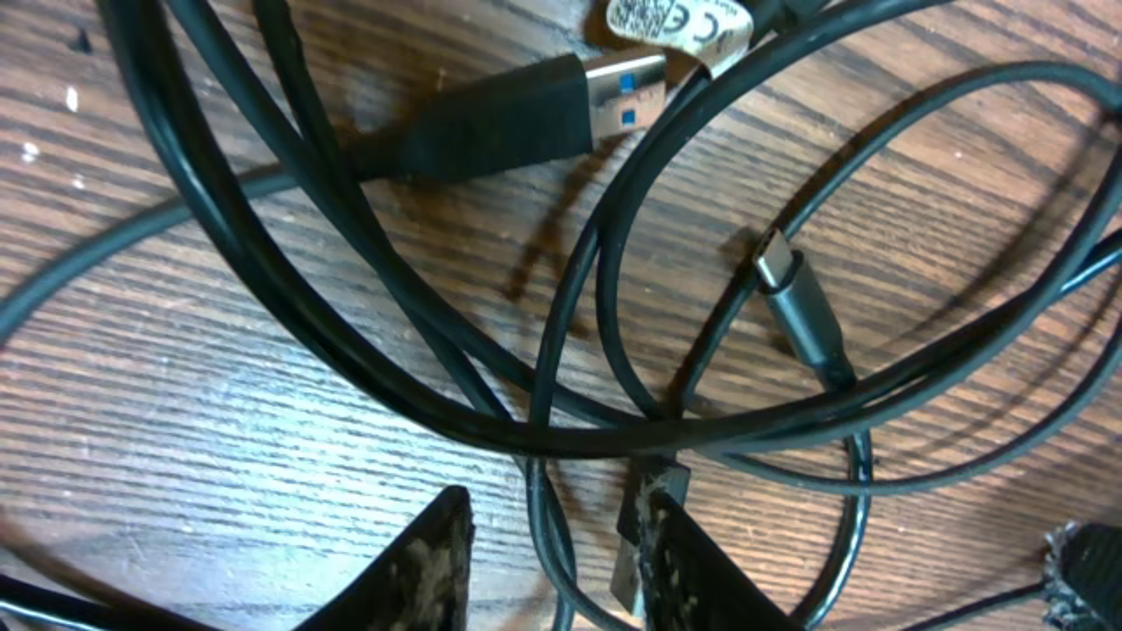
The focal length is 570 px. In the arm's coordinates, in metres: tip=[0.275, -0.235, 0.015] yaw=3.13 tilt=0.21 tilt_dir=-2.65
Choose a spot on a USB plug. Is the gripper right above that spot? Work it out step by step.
USB plug: pixel (525, 107)
Where the gripper would land: (540, 452)
Gap right in the image: about -0.003 m
Gap up in the image: about 0.064 m
Image right, in the arm's axes = (cos(yaw), sin(yaw)) = (cos(3.13), sin(3.13)) = (-1.000, 0.012)
Image up, in the arm's axes = (-sin(yaw), cos(yaw)) = (-0.012, -1.000)
Move = gap right * image right + gap up * image up = -0.003 * (-1.000, 0.012) + 0.064 * (-0.012, -1.000) = (0.002, -0.064) m
Target = tip + move = (0.275, -0.235) + (0.002, -0.064) = (0.277, -0.299) m
Length of the move = sqrt(0.002^2 + (-0.064)^2) = 0.064 m
Lined up (within 0.02 m)? 0.064 >= 0.02, so no
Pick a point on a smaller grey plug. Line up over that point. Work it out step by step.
Smaller grey plug: pixel (798, 307)
Where the gripper would land: (540, 452)
Gap right in the image: about 0.047 m
Gap up in the image: about 0.031 m
Image right, in the arm's axes = (cos(yaw), sin(yaw)) = (cos(3.13), sin(3.13)) = (-1.000, 0.012)
Image up, in the arm's axes = (-sin(yaw), cos(yaw)) = (-0.012, -1.000)
Move = gap right * image right + gap up * image up = 0.047 * (-1.000, 0.012) + 0.031 * (-0.012, -1.000) = (-0.047, -0.030) m
Target = tip + move = (0.275, -0.235) + (-0.047, -0.030) = (0.228, -0.265) m
Length of the move = sqrt((-0.047)^2 + (-0.030)^2) = 0.056 m
Lined up before moving (within 0.02 m)? 0.056 >= 0.02, so no
